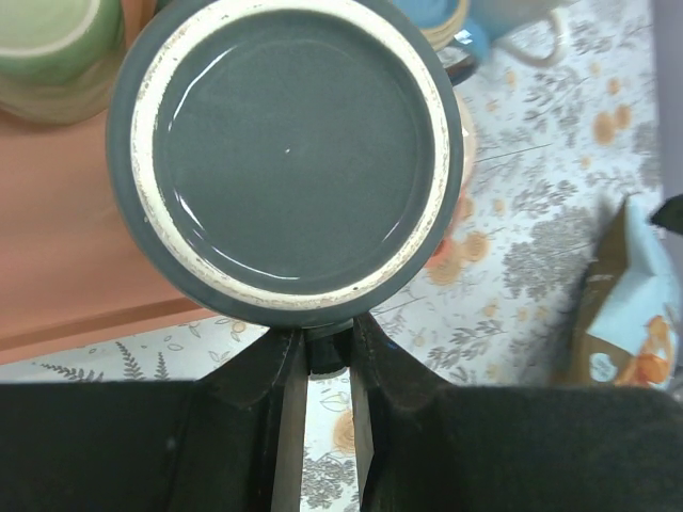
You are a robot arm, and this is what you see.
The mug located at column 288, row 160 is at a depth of 0.09 meters.
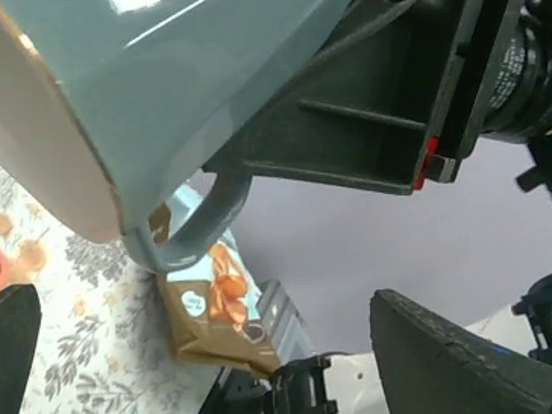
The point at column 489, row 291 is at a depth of 0.85 meters.
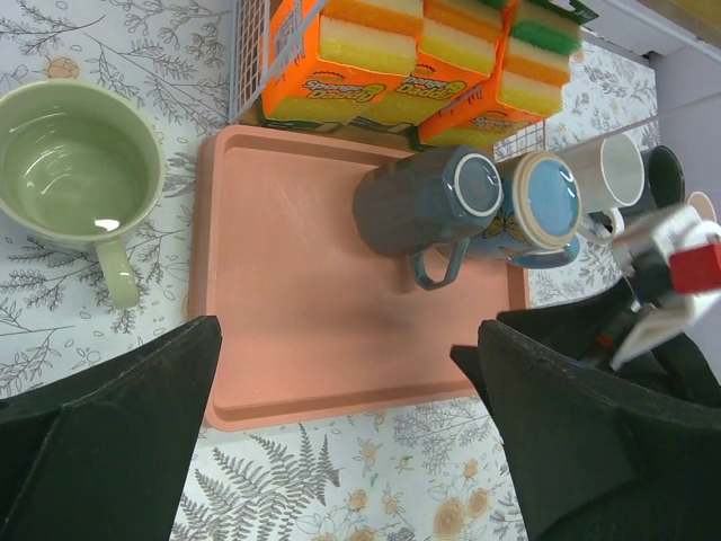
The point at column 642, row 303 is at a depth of 0.21 meters.
